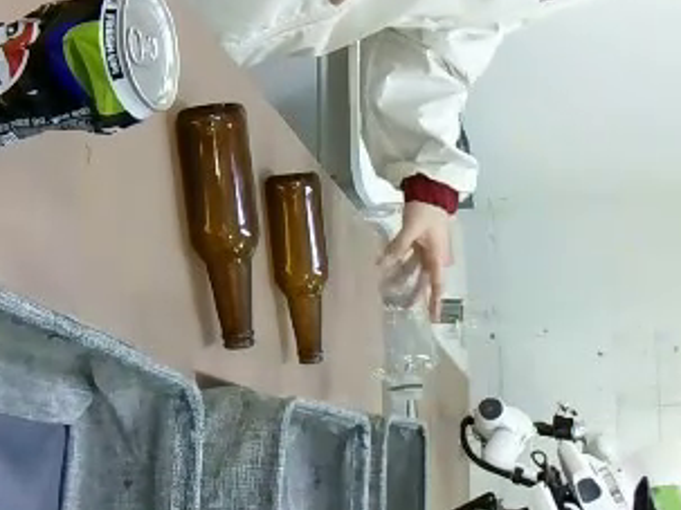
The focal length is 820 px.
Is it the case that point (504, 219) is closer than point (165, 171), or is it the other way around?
point (165, 171)

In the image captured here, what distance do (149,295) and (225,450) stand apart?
0.409 ft

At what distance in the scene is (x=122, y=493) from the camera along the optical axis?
45.8 centimetres

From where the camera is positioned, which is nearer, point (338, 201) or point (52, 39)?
point (52, 39)

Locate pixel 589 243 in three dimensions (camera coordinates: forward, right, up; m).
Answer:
(3.569, 1.126, 0.059)

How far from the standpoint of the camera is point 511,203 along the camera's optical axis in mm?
3738

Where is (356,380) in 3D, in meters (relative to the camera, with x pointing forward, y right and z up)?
(1.079, 0.022, -0.167)

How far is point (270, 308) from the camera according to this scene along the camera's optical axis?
78.8 centimetres

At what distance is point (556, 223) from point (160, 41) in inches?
137.46

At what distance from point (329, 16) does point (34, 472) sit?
539 mm

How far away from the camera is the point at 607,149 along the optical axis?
128.41 inches

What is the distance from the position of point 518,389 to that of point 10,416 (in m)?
3.241

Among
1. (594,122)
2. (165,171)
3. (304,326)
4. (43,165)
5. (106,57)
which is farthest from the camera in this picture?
(594,122)

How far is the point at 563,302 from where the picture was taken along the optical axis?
3518 millimetres

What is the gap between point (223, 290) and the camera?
63.1 centimetres

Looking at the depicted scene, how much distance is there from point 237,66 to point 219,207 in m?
0.198

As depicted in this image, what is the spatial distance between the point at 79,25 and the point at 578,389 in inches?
131.42

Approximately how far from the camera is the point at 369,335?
3.827 ft

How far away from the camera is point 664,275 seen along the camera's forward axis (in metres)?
3.417

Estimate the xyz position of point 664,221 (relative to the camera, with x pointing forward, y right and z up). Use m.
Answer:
(3.499, 1.465, 0.164)

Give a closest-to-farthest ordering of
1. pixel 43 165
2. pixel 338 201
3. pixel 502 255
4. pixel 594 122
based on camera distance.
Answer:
pixel 43 165, pixel 338 201, pixel 594 122, pixel 502 255

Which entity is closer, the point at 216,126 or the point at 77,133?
the point at 77,133

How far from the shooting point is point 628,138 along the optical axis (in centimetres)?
317.2
